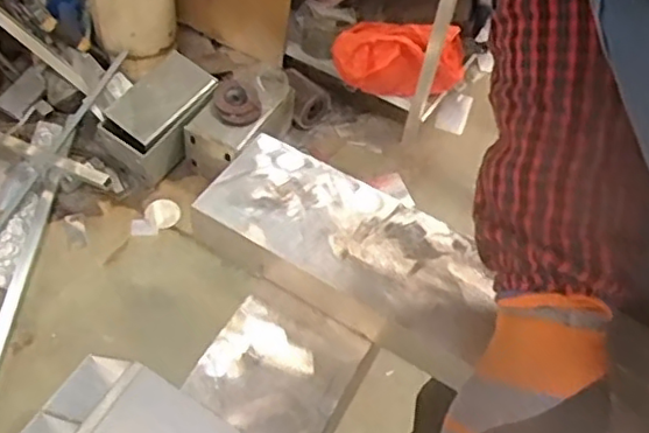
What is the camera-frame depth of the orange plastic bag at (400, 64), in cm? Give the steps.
Edge pixels: (331, 56), (463, 63)
Actual span parallel to the image plane: about 30.2 cm
Span in the image = sqrt((463 - 331)^2 + (63 - 56)^2) = 132 px
Focal length: about 690 px
Depth = focal length * actual span / span in the image = 690 * 30.2 / 132 = 157.9 cm
